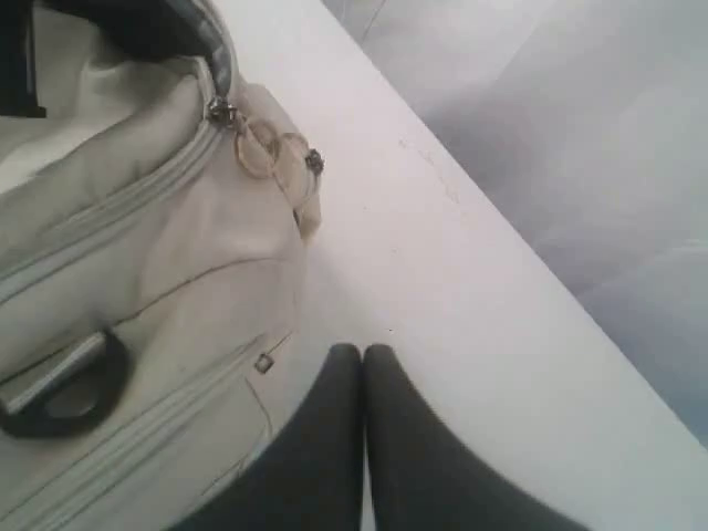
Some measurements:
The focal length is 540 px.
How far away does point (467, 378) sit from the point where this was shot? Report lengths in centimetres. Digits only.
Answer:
48.8
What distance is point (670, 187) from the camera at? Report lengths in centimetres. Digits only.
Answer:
49.4
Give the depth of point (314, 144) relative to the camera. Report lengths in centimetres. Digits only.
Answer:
53.4
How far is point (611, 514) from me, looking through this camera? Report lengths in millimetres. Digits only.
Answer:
483
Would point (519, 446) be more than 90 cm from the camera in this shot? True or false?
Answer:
false
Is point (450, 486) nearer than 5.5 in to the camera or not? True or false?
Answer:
true
